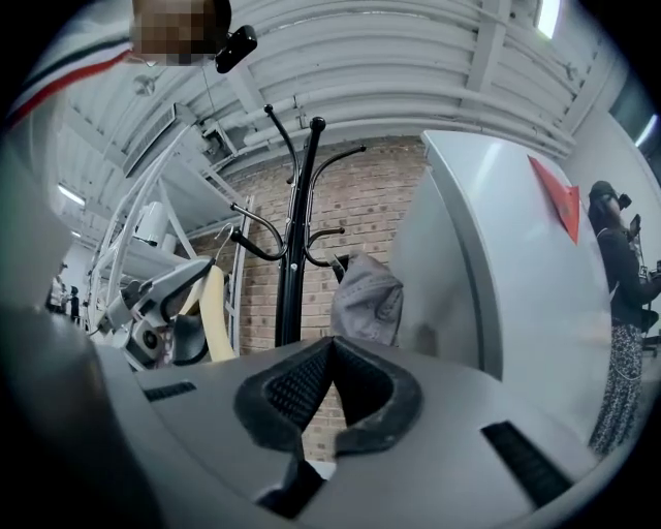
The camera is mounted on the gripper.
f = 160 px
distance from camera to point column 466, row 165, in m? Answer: around 0.173 m
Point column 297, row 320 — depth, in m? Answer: around 0.298 m
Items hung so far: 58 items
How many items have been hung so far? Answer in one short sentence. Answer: So far, 58 items have been hung.
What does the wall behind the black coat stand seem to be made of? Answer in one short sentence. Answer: The wall seems to be made of brick.
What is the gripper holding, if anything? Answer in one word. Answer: Nothing
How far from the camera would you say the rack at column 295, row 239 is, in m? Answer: around 0.305 m
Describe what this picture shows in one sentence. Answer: A wide-angle view from a gripper shows a black coat stand with a grey cloth item hanging on it in front of a brick wall, with a large white cabinet-like object and a person on the right and white metal framing on the left.
